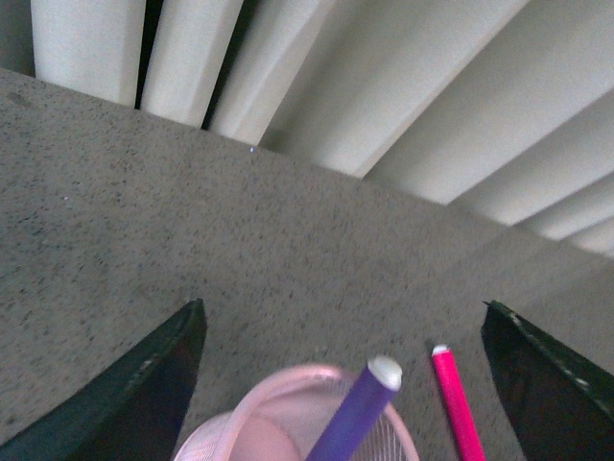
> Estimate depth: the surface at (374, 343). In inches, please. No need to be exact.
Around 12 inches.
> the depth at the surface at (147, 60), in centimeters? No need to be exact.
Around 30 centimeters.
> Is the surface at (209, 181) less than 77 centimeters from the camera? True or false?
True.
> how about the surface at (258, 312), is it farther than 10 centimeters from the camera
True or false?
True.
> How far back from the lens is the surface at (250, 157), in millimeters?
Around 353 millimeters.
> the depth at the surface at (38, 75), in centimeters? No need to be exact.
Around 30 centimeters.
